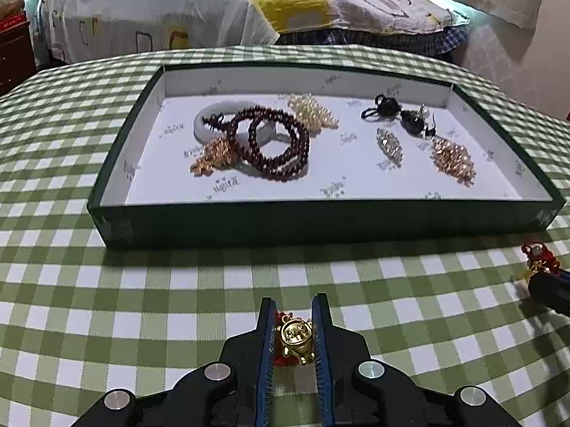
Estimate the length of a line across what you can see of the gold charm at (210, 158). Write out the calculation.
Actual size ≈ 3.2 cm
Opposite edges: (190, 169), (231, 148)
Size in pixels = √((231 − 190)² + (169 − 148)²) = 46 px
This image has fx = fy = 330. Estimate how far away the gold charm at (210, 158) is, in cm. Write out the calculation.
Distance from the camera = focal length × actual size / size in pixels = 330 × 3.2 / 46 = 23.0 cm
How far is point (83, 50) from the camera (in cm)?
101.6
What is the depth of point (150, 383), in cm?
12.4
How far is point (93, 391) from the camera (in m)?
0.12
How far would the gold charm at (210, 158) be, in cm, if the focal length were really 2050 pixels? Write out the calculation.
Distance from the camera = focal length × actual size / size in pixels = 2050 × 3.2 / 46 = 142.6 cm
